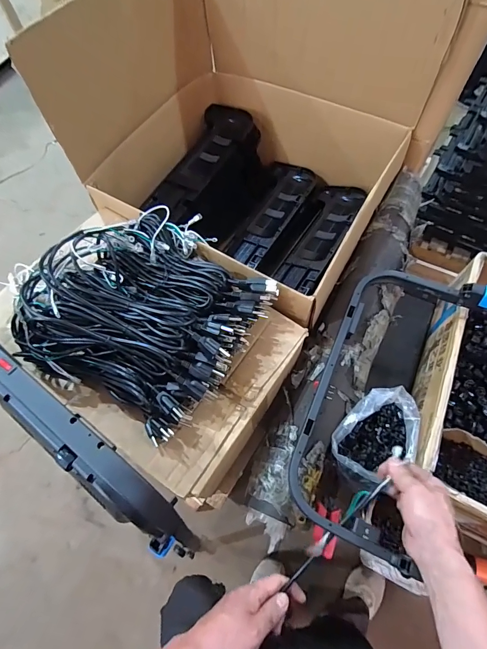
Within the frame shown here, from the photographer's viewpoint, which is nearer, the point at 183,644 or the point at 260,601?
the point at 183,644

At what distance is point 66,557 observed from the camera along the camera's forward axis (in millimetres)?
1305

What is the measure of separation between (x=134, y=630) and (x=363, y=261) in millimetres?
1409

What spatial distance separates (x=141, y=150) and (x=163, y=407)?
0.666m

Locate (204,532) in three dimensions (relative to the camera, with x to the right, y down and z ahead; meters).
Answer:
(-0.139, 0.748, 1.248)

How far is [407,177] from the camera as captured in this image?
863 millimetres

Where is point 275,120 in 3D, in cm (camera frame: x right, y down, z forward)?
(9.4, -59.4, 100.7)

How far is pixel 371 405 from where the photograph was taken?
2.105 feet

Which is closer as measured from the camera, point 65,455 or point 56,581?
point 65,455

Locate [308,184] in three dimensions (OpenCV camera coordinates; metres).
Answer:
(0.191, -0.412, 1.018)

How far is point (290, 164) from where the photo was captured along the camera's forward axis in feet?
3.553

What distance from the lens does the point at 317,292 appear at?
0.628 metres

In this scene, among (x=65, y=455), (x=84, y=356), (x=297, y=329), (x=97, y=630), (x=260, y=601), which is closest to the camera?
(x=65, y=455)

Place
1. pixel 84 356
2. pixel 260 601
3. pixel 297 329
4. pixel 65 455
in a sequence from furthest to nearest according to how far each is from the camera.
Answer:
1. pixel 297 329
2. pixel 84 356
3. pixel 260 601
4. pixel 65 455

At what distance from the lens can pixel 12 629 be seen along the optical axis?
1.227 m

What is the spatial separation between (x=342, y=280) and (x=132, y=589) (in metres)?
1.312

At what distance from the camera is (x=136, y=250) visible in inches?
25.01

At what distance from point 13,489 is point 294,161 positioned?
5.324 feet

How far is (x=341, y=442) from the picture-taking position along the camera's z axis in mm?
636

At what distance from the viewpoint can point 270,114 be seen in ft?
3.277

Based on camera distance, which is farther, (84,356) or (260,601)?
(84,356)

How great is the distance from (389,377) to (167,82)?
1.010m

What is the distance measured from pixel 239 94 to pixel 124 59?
37.6cm
